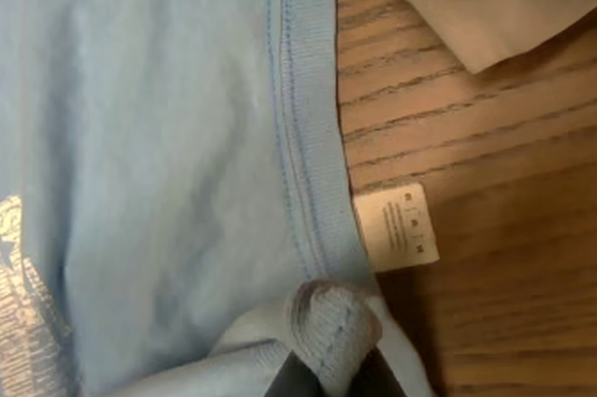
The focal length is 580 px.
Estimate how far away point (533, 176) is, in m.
0.18
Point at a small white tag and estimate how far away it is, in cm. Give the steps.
Pixel: (397, 231)
Endpoints: (387, 190), (404, 267)
Size in the image = sqrt((404 - 387)^2 + (267 - 190)^2) = 79 px
True size: about 2.6 cm
Distance from the camera = focal length * true size / size in the image = 580 * 2.6 / 79 = 19.1 cm
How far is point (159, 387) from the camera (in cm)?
20.9
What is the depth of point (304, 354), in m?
0.08
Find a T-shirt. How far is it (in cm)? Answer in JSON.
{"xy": [59, 179], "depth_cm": 22.2}
